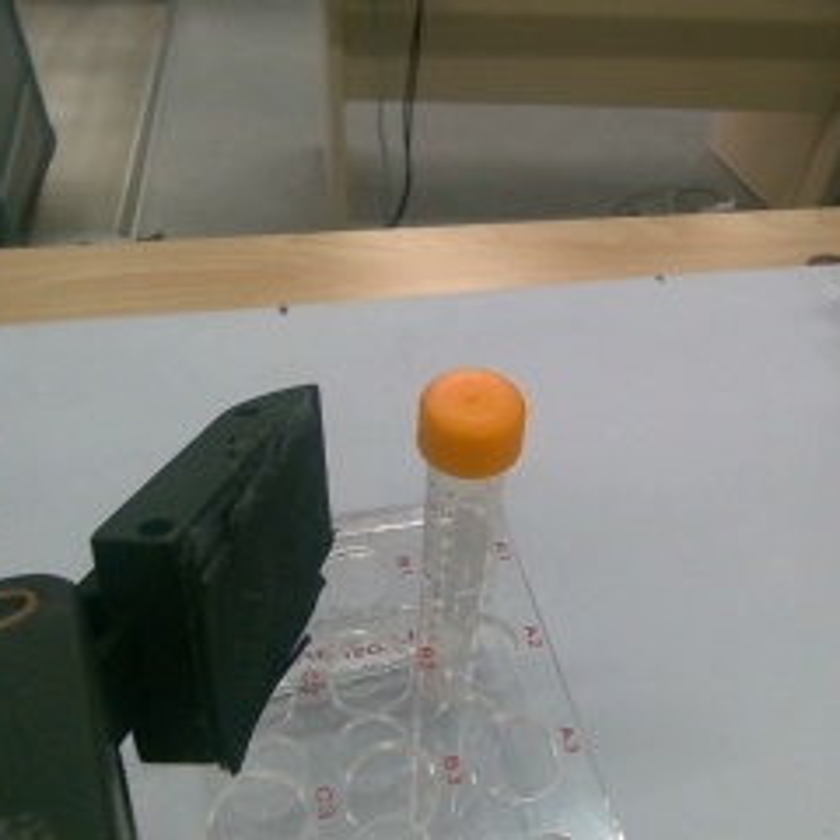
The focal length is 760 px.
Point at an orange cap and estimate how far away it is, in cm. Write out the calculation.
Pixel: (474, 411)
Opposite edges: (470, 369), (470, 477)
Size in the image = 477 - 369 = 108 px
Actual size ~ 2.2 cm
Distance from the camera = focal length * actual size / size in the image = 760 * 2.2 / 108 = 15.5 cm
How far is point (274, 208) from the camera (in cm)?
177.6
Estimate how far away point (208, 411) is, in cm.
30.4
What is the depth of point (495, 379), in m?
0.152
